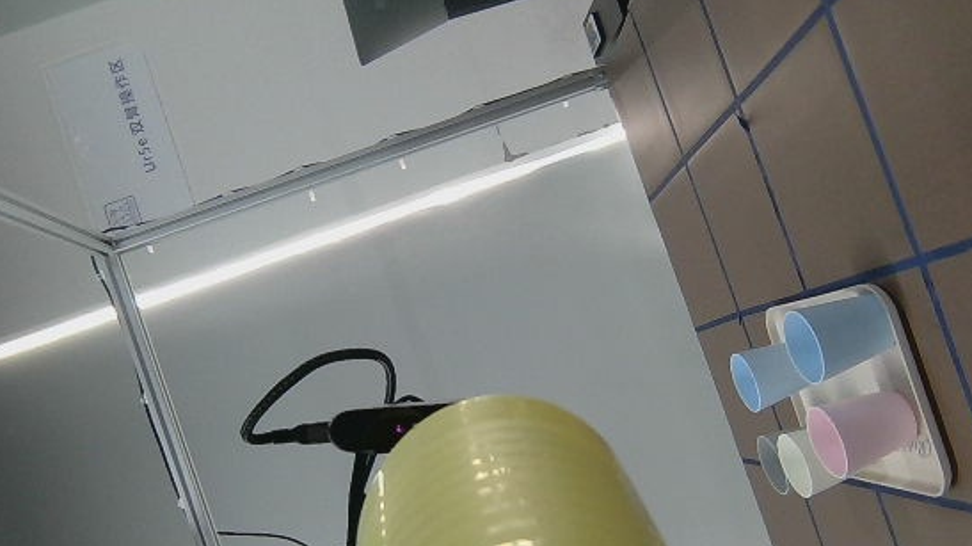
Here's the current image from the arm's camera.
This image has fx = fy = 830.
the cup near column 834, row 337 grip opening = 0.065 m
